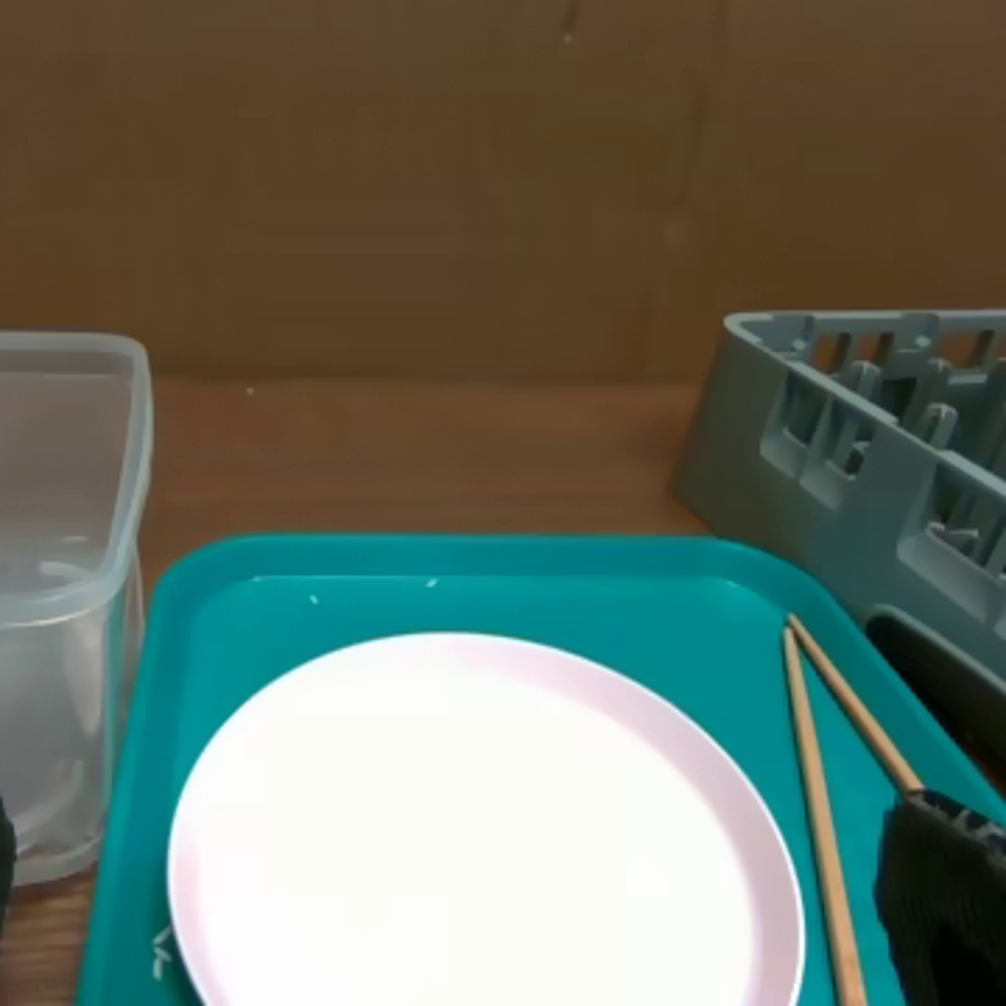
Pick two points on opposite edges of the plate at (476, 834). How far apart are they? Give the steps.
Real size: about 18.7 cm
Edge pixels: (174, 820), (772, 820)
Size in the image = 772 - 174 = 598 px
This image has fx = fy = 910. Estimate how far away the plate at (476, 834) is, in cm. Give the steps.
Depth = focal length * real size / size in the image = 910 * 18.7 / 598 = 28.5 cm
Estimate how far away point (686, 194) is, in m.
0.60
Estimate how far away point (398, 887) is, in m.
0.27
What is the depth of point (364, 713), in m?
0.33
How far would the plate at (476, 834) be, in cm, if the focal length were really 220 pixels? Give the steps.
Depth = focal length * real size / size in the image = 220 * 18.7 / 598 = 6.9 cm
